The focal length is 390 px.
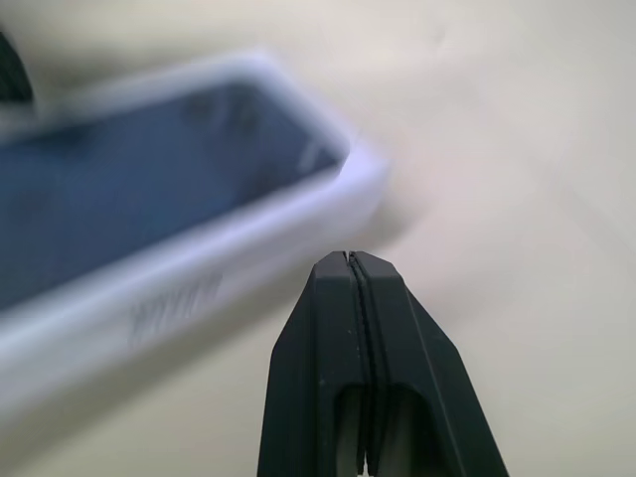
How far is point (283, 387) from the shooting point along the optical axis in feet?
0.199

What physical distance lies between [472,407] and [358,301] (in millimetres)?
25

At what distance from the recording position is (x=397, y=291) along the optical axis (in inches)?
2.86

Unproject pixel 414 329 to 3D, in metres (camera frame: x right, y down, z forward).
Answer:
(0.017, 0.015, 0.066)

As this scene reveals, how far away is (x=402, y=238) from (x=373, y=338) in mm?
106

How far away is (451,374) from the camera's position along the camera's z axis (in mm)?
61

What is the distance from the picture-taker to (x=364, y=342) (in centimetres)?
6.5

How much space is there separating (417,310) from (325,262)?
2.2cm

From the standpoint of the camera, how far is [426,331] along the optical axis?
6.6 cm

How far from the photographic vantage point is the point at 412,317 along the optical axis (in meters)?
0.068

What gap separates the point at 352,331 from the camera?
6.5 cm

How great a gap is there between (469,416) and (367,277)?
2.9 cm

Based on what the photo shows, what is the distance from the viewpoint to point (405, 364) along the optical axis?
6.0 cm

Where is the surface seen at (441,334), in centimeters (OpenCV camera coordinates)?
(2.2, 1.6, 6.6)

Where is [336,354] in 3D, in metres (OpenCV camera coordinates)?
(0.004, 0.018, 0.062)

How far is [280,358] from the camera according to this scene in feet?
0.213
